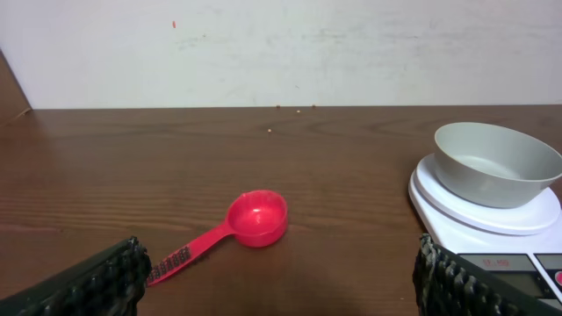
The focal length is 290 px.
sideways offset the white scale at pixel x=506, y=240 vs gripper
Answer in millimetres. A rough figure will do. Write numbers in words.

Right two hundred seventeen millimetres.

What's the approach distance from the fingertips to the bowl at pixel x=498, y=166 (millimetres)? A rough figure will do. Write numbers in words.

Two hundred thirty-five millimetres.

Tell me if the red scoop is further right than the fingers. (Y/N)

N.

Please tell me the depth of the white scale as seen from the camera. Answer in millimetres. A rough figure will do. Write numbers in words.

Two hundred seventy-three millimetres.

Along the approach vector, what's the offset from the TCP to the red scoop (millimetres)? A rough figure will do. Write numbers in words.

One hundred eighty-eight millimetres.

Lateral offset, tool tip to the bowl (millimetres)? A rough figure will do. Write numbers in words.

Right two hundred sixty-three millimetres.

